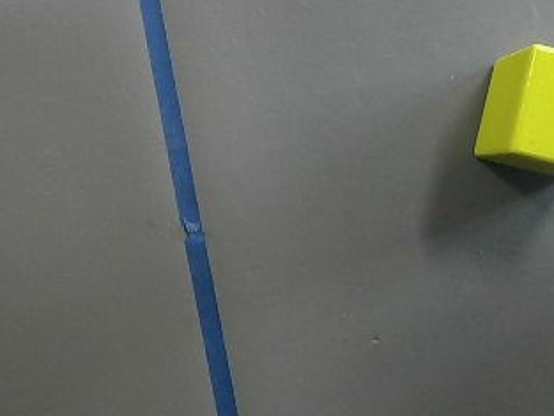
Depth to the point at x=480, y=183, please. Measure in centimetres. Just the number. 40.8
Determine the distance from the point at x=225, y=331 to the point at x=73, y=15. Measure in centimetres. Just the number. 16.9
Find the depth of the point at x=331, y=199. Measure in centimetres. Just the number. 40.1
